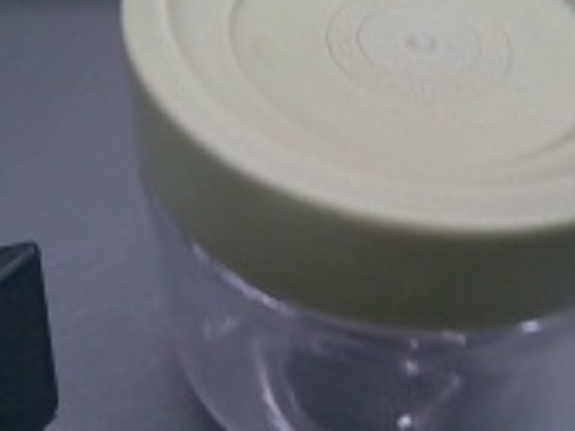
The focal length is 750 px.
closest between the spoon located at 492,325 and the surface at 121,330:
not found
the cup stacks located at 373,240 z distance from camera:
no cup stacks in this image
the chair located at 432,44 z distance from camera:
not in the image
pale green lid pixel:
426,39
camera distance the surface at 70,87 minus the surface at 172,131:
128 millimetres
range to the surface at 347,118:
91 millimetres
